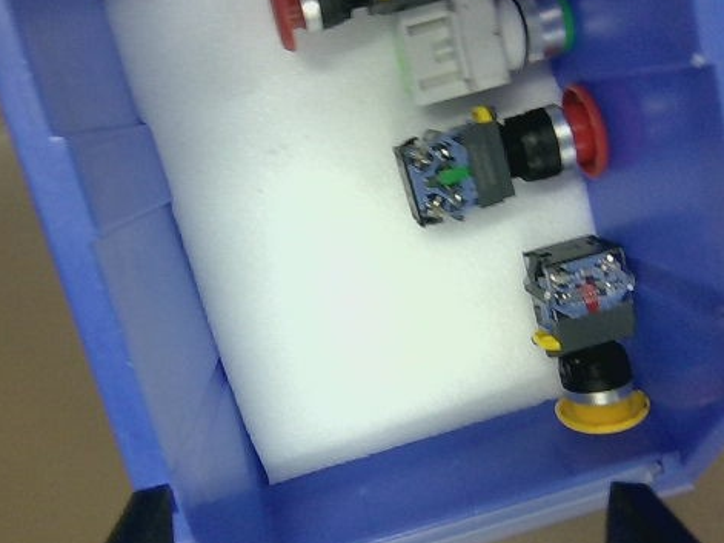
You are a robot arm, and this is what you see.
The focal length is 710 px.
Q1. Which sits further from the lens, the spot at pixel (474, 54) or the spot at pixel (306, 343)?
A1. spot at pixel (306, 343)

Q2. Which sits further from the lens, the spot at pixel (179, 414) or the spot at pixel (478, 522)?
A2. spot at pixel (478, 522)

Q3. Which sits further from the lens, the spot at pixel (242, 354) or the spot at pixel (690, 343)?
A3. spot at pixel (242, 354)

Q4. Not the pixel distance, the real one: how far is the spot at pixel (211, 473) from the spot at pixel (306, 343) (cm)? Roughly is fine. Leave out the unit.
A4. 8

Q5. What's the distance from my viewpoint to the spot at pixel (211, 473) (cm)? Roughly is fine. Leave out the unit.
A5. 26

